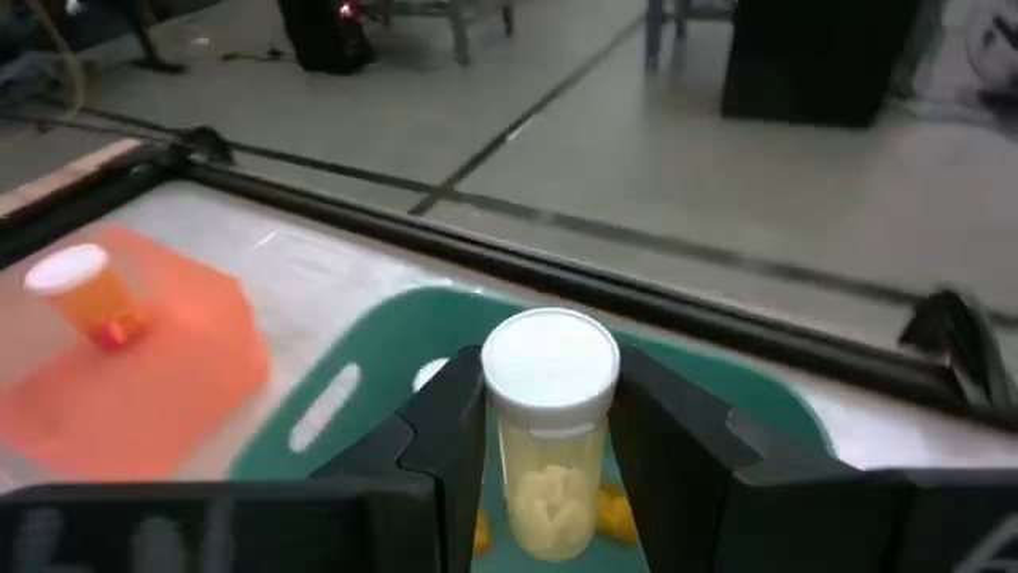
[INFO] farthest of the white cap at column 549, row 352 and the teal bin at column 433, row 320: the teal bin
[INFO] the white cap at column 549, row 352 span across: 0.023 m
